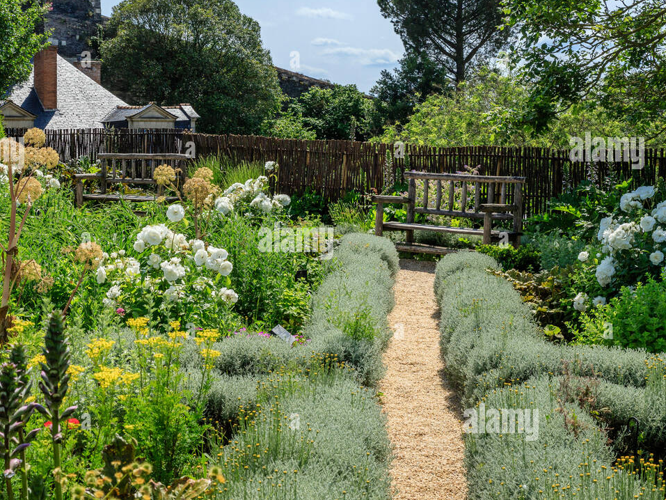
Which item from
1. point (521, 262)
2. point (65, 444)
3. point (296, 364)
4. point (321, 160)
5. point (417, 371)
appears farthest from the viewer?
point (321, 160)

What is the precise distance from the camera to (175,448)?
3.02 meters

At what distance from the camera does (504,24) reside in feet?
29.2

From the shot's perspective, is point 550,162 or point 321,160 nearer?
point 550,162

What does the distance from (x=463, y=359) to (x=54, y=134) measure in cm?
1564

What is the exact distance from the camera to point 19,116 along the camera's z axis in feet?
68.8

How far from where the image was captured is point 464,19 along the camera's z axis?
35262 millimetres

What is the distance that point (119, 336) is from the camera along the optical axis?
4012mm

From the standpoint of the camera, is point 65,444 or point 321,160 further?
point 321,160

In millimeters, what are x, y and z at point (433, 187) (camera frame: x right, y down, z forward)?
(1889, -1174, 12979)

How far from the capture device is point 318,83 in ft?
133

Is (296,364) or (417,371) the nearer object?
(296,364)

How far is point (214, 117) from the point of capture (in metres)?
32.0

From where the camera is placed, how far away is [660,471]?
12.3 feet

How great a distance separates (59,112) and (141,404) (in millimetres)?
22570

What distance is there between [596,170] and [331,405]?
8.60 m

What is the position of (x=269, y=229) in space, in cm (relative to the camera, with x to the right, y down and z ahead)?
(-69, -22, 734)

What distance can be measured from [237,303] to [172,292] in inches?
45.9

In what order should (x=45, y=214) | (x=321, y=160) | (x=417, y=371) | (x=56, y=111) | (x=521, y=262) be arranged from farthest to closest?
(x=56, y=111)
(x=321, y=160)
(x=521, y=262)
(x=45, y=214)
(x=417, y=371)

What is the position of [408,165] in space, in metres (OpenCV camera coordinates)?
(1.48, -1.66, 13.45)

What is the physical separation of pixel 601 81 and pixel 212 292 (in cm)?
613

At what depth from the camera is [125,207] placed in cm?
717

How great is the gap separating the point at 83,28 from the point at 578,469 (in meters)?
39.0
